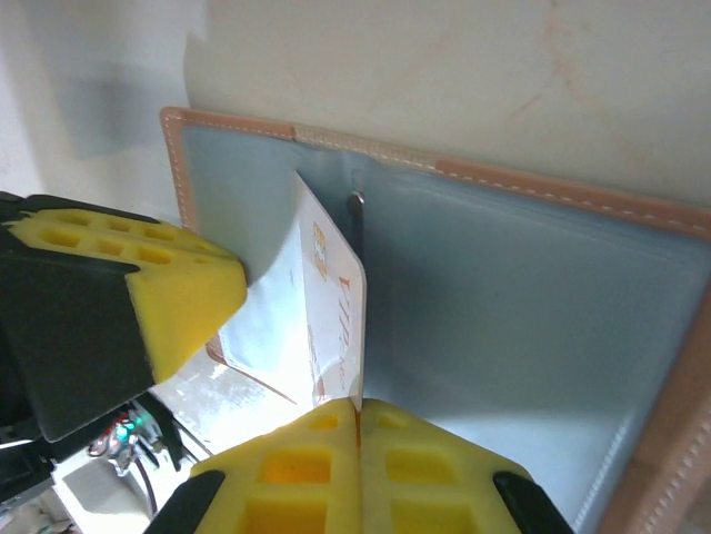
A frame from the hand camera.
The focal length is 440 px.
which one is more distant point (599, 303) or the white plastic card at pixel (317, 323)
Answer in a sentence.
The white plastic card at pixel (317, 323) lies farther out.

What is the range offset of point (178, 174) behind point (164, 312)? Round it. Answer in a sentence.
Depth difference is 0.04 metres.

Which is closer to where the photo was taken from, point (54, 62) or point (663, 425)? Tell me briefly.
Point (663, 425), I think.

